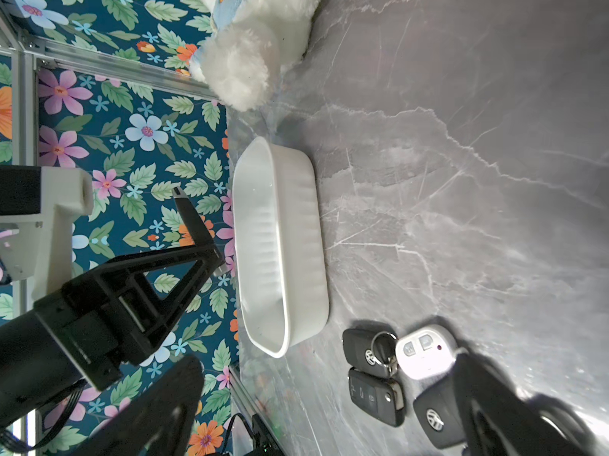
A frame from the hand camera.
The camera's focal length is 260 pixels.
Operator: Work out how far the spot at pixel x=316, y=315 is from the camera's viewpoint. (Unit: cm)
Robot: 28.3
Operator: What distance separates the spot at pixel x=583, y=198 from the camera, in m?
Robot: 0.120
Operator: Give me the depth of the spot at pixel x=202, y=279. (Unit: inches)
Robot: 7.8
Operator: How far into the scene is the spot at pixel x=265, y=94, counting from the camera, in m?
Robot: 0.249
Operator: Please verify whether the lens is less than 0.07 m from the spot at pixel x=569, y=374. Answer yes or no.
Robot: No.
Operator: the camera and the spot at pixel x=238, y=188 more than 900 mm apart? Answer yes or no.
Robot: No.
